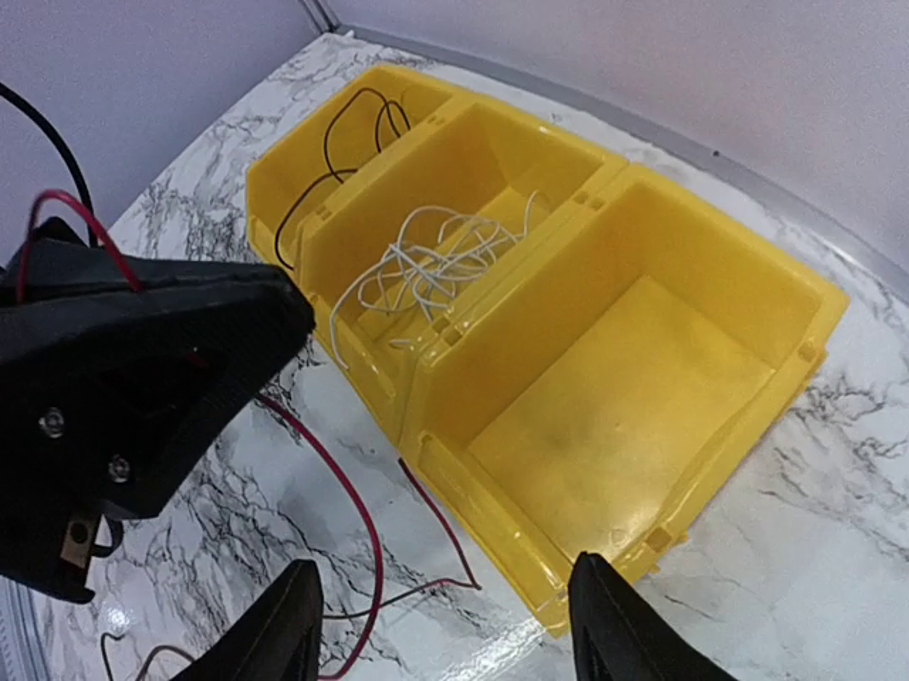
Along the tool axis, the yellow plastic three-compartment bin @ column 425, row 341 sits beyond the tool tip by 124 millimetres.
